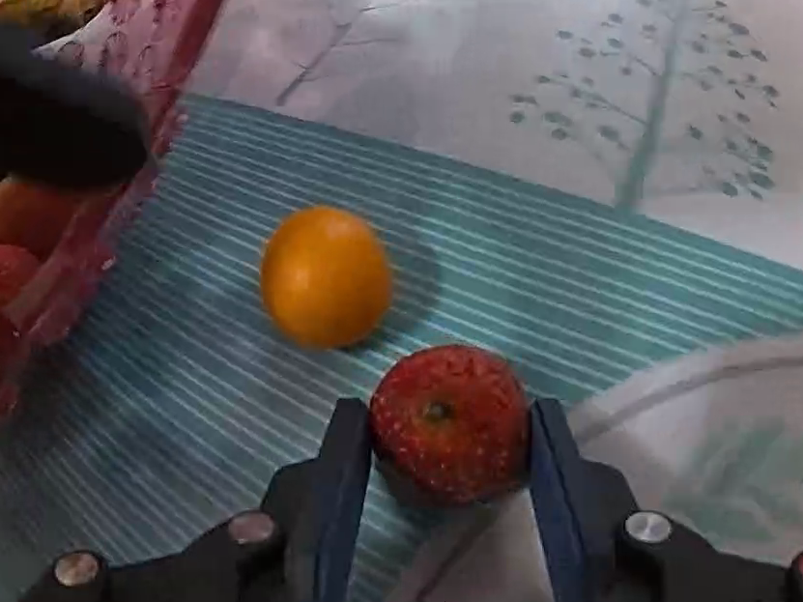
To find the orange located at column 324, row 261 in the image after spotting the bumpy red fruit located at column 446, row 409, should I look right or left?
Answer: left
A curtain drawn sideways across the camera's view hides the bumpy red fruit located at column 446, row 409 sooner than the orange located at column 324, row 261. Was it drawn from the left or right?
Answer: right
